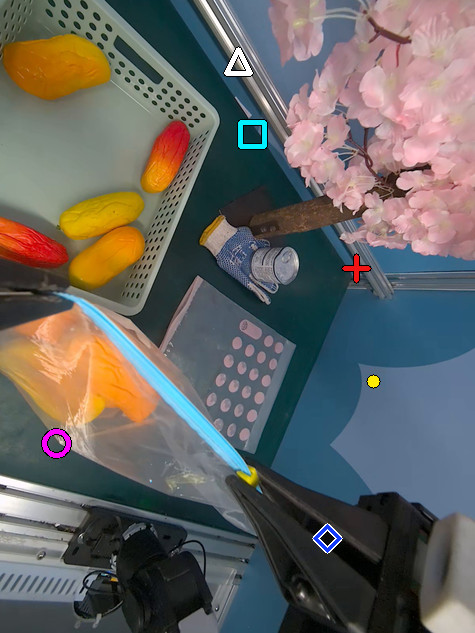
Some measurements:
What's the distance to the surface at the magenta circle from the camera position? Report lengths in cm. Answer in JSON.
{"value_cm": 37.2}
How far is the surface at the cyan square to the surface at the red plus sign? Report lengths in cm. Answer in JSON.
{"value_cm": 44.5}
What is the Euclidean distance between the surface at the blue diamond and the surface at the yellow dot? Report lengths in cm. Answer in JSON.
{"value_cm": 54.6}
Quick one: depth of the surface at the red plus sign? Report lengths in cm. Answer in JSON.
{"value_cm": 76.7}
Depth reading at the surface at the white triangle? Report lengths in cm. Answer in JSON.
{"value_cm": 41.5}
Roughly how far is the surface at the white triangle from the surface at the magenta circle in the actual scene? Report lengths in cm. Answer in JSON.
{"value_cm": 65.7}
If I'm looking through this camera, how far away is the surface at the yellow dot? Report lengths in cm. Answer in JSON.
{"value_cm": 67.0}
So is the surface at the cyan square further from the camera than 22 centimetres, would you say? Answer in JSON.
{"value": true}
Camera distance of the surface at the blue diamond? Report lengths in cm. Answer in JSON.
{"value_cm": 18.3}
